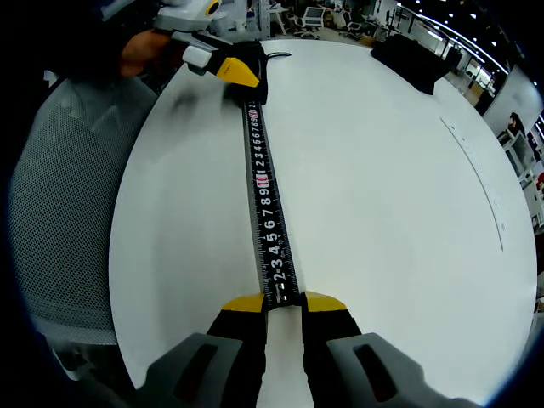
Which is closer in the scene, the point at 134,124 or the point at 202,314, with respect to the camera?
the point at 202,314

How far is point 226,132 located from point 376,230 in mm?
193

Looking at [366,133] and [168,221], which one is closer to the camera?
[168,221]

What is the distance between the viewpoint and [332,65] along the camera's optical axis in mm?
284

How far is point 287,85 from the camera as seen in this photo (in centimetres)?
23.9

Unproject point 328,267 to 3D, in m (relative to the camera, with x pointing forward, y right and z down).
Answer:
(0.133, 0.039, 0.047)

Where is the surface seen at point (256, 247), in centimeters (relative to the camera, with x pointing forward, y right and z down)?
(14.1, -1.8, 3.2)

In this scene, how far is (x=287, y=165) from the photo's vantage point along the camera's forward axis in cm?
17.2

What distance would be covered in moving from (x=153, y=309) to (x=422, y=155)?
0.360 metres

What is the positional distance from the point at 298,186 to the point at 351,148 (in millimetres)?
81

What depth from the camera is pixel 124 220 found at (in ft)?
0.497

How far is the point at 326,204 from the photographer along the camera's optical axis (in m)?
0.155

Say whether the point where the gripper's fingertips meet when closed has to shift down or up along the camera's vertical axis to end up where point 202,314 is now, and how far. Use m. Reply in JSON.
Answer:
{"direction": "down", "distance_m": 0.024}

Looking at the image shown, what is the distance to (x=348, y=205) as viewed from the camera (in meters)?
0.154

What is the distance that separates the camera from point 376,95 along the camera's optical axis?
0.776 feet

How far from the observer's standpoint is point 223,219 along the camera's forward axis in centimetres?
15.1

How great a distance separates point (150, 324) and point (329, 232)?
0.614 ft

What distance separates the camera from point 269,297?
10.7cm

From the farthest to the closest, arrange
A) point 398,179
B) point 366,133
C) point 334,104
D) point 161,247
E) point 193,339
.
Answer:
point 334,104
point 366,133
point 398,179
point 161,247
point 193,339

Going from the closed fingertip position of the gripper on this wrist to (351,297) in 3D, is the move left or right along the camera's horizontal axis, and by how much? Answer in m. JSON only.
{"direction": "right", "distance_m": 0.054}

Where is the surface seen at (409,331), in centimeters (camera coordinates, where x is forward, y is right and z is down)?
(10.3, 12.1, 11.4)

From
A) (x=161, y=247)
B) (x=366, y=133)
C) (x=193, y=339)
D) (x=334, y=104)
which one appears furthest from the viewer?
(x=334, y=104)

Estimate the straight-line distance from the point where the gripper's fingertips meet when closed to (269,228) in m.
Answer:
0.049

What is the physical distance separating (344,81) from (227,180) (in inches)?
10.98

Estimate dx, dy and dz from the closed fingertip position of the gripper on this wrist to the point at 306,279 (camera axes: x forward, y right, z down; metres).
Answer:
(0.005, 0.017, -0.007)

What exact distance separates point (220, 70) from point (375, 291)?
0.265 meters

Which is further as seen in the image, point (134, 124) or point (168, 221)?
point (134, 124)
